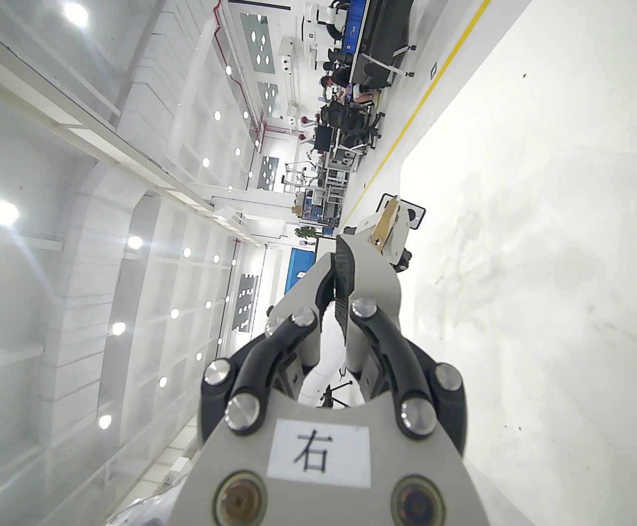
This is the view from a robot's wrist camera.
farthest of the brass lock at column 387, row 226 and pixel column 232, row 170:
pixel column 232, row 170
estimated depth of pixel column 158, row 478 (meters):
3.5
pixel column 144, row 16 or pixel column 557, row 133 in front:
pixel column 557, row 133
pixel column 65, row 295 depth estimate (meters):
2.5
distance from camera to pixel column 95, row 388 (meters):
2.9
